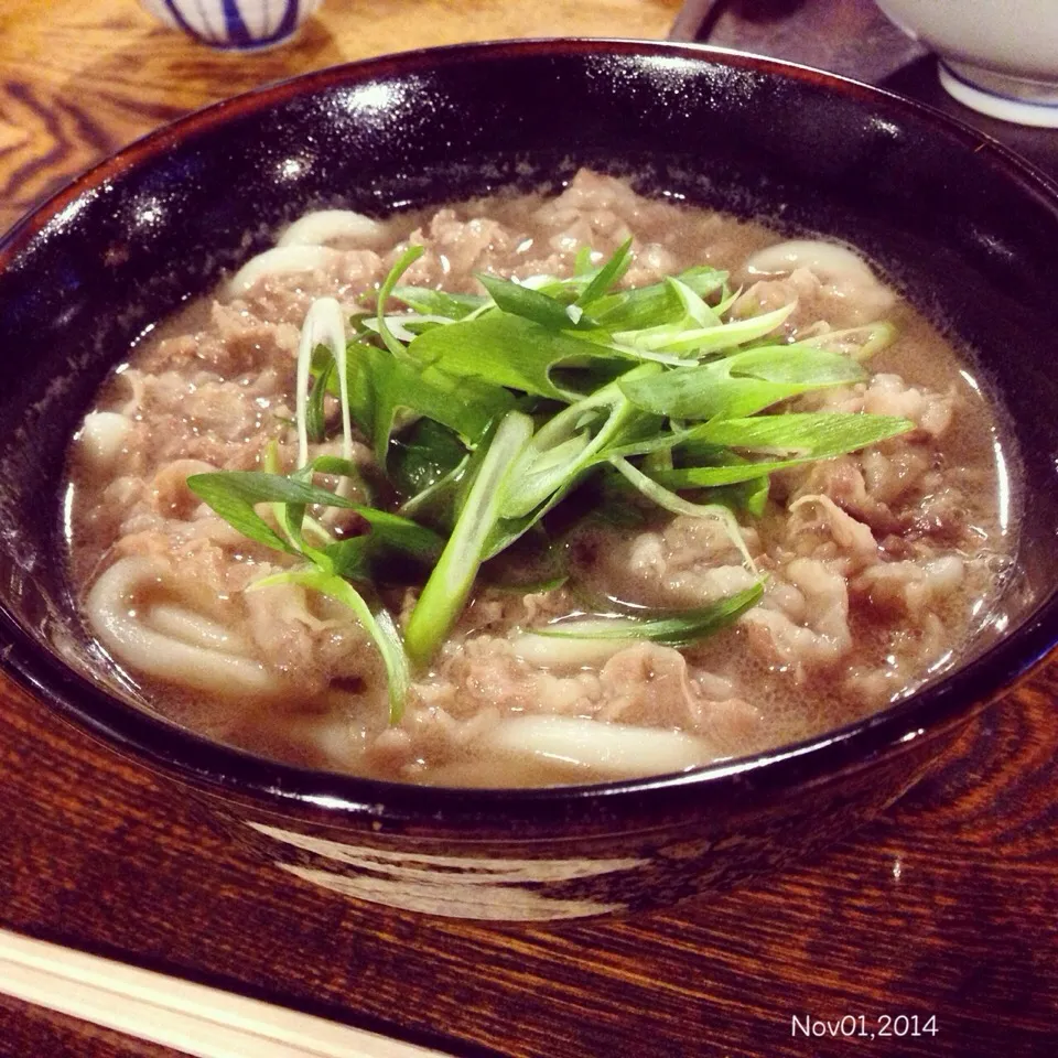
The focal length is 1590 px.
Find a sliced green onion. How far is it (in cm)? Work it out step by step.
Pixel: (466, 541)
Endpoints: (416, 665), (521, 413)
Span in the image = sqrt((521 - 416)^2 + (665 - 413)^2) = 273 px
Actual span ≈ 4.3 cm
Distance = focal length * actual span / span in the image = 1590 * 4.3 / 273 = 25.0 cm
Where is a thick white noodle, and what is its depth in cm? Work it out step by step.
Pixel: (595, 746)
Endpoints: (483, 737), (714, 755)
Span in the image = sqrt((714 - 483)^2 + (755 - 737)^2) = 232 px
Actual span ≈ 3.5 cm
Distance = focal length * actual span / span in the image = 1590 * 3.5 / 232 = 24.0 cm
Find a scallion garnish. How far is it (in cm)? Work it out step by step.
Pixel: (536, 434)
Endpoints: (211, 506), (888, 341)
Span in the image = sqrt((888 - 211)^2 + (506 - 341)^2) = 697 px
Actual span ≈ 11.4 cm
Distance = focal length * actual span / span in the image = 1590 * 11.4 / 697 = 26.0 cm
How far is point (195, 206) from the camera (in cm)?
31.1
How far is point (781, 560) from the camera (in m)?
0.26
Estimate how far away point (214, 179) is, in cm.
31.1
